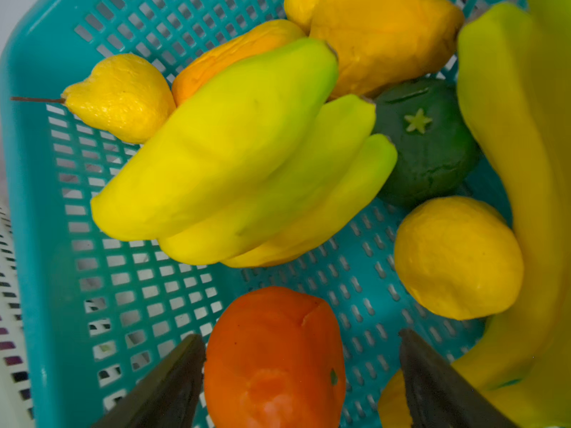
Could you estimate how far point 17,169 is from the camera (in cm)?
13.0

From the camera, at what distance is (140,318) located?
130 millimetres

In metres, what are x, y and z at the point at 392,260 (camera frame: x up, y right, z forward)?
(-0.028, 0.069, 0.152)

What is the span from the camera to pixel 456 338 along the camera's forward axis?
13.6 cm

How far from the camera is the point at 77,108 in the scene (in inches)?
5.96

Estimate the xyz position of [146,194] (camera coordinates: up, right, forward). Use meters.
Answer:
(0.006, -0.046, 0.083)

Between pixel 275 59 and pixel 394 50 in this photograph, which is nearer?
pixel 275 59

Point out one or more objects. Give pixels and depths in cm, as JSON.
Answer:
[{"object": "round orange fruit", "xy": [274, 352], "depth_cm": 10.0}, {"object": "teal basket", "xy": [34, 186], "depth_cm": 12.8}]

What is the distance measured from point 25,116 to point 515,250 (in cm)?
25.7

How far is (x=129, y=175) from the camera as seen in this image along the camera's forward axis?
84 millimetres

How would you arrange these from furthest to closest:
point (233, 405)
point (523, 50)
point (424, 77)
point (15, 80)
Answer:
point (15, 80), point (424, 77), point (233, 405), point (523, 50)

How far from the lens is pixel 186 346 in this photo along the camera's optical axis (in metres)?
0.087

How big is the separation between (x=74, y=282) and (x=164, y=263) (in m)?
0.043

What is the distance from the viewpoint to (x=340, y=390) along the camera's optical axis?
11.6cm

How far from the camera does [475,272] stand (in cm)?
10.0

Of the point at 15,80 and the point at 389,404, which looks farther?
the point at 15,80

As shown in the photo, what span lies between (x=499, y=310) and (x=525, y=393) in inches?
1.44

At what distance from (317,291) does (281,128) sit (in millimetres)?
123
